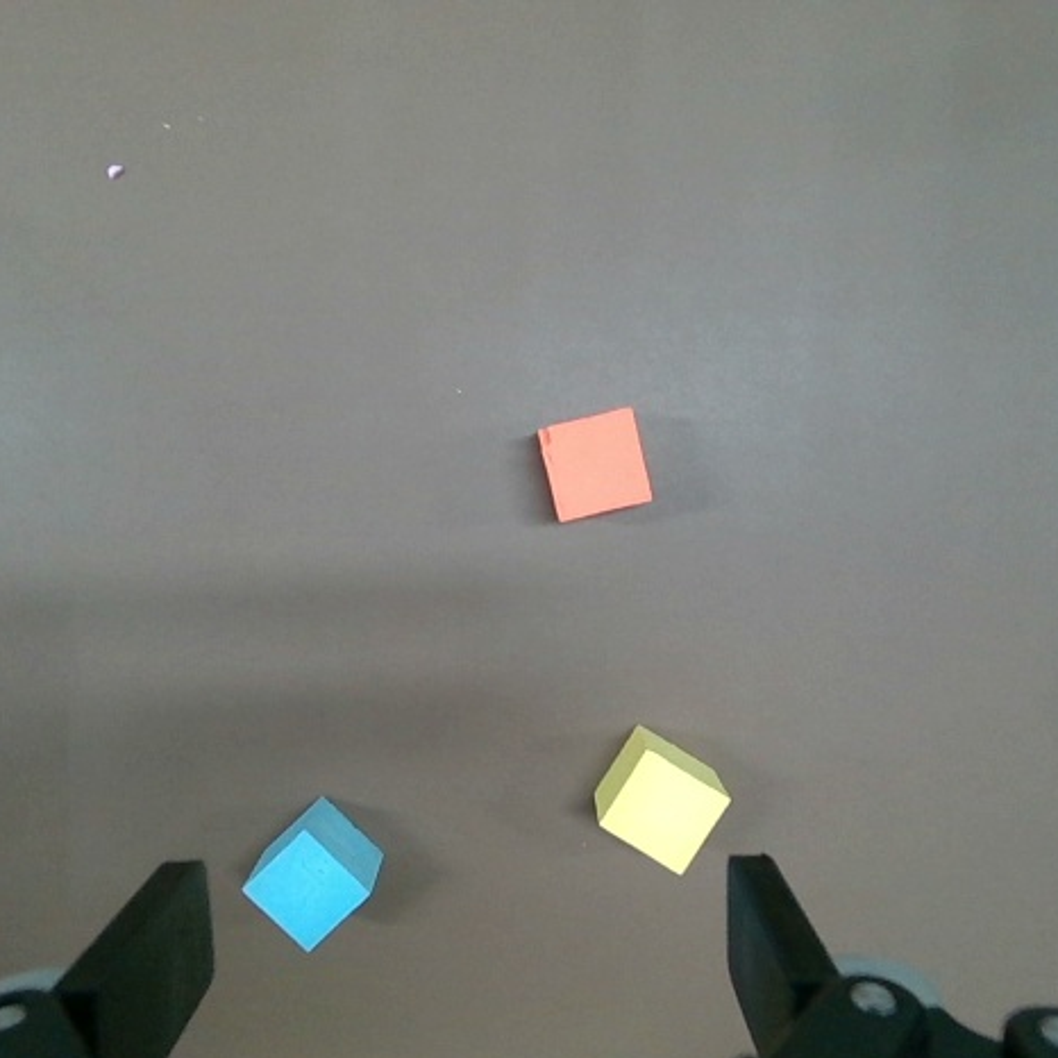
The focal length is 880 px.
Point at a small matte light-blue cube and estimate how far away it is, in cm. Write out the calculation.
Pixel: (314, 875)
Edge pixels: (271, 918), (358, 832)
Size in pixels = √((358 − 271)² + (918 − 832)²) = 122 px
Actual size ≈ 7.6 cm
Distance from the camera = focal length × actual size ÷ size in pixels = 880 × 7.6 ÷ 122 = 54.8 cm
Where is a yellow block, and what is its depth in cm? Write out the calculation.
Pixel: (657, 795)
Edge pixels: (609, 768), (709, 830)
Size in pixels = √((709 − 609)² + (830 − 768)²) = 118 px
Actual size ≈ 7.6 cm
Distance from the camera = focal length × actual size ÷ size in pixels = 880 × 7.6 ÷ 118 = 56.7 cm
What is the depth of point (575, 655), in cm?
61.1
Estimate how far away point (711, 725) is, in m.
0.614
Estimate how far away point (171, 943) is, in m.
0.132
